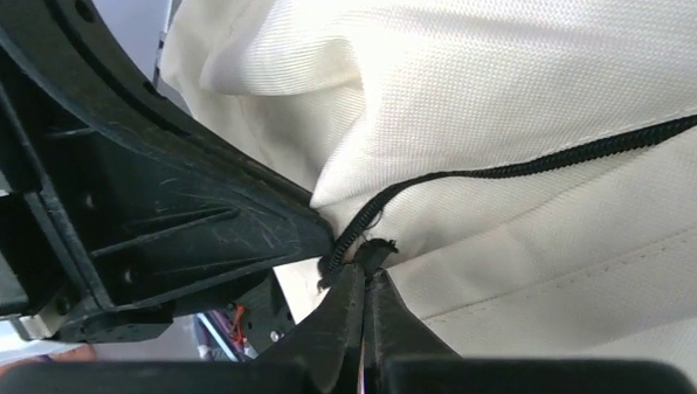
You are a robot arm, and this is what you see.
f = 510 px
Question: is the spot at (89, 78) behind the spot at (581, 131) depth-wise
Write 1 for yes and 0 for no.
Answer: 1

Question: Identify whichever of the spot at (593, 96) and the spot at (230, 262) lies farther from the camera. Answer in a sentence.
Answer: The spot at (230, 262) is farther.

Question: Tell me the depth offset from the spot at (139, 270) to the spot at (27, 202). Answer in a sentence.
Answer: Depth difference is -0.024 metres.

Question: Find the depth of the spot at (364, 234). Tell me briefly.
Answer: Estimated at 0.172 metres.

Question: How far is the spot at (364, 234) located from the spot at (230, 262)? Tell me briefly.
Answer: Somewhere around 0.051 metres.

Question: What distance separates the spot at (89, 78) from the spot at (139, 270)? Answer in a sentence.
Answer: It comes to 0.066 metres.

